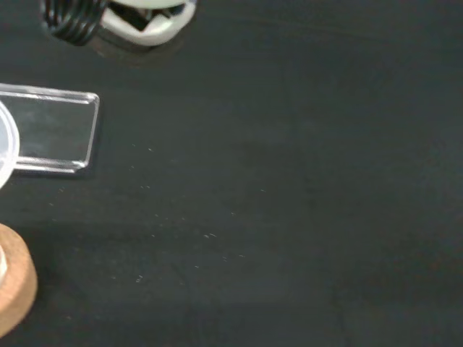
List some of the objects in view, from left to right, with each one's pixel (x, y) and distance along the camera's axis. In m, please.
1. clear round plastic lid: [9, 136], 0.207 m
2. brown tape roll: [19, 283], 0.283 m
3. clear plastic tray: [56, 128], 0.411 m

